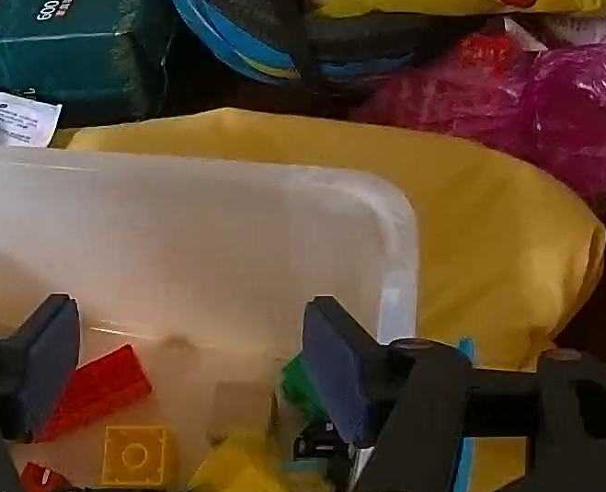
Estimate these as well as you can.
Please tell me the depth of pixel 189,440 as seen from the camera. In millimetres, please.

about 341 millimetres

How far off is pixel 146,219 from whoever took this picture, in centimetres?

about 30.1 centimetres

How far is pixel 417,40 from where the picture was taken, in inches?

about 16.1 inches

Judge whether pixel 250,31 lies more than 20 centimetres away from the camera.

yes

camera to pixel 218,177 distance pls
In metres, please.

about 0.273 metres

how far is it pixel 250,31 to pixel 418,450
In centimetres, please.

about 37.1 centimetres

